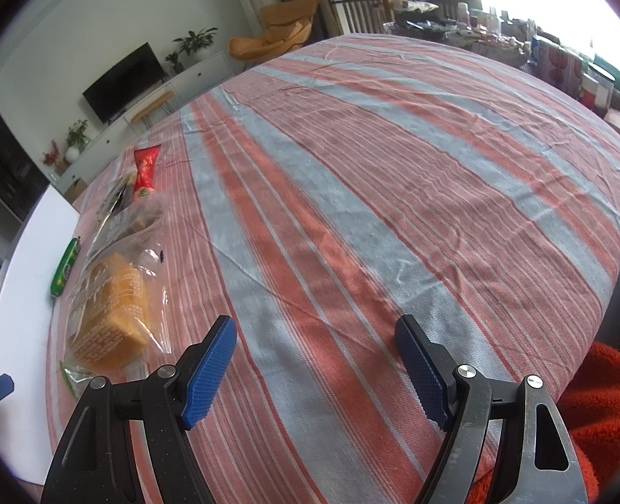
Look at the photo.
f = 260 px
Q1. I need to know: is the bread bag @ <111, 309> over 0.18 m from the camera?
A. Yes
B. No
A1. B. No

Q2. So how far away from us is point <138, 240> in this picture?
A. 0.176 m
B. 0.088 m
A2. A. 0.176 m

Q3. Need depth of point <388, 444> from the camera.
A. 0.012 m
B. 0.024 m
C. 0.046 m
D. 0.090 m
A3. D. 0.090 m

Q4. Depth estimate for point <114, 337>, please.
A. 0.120 m
B. 0.201 m
A4. A. 0.120 m

Q5. From this vantage point, how far off is point <332, 50>?
A. 0.277 m
B. 0.657 m
C. 0.180 m
D. 0.427 m
A5. D. 0.427 m

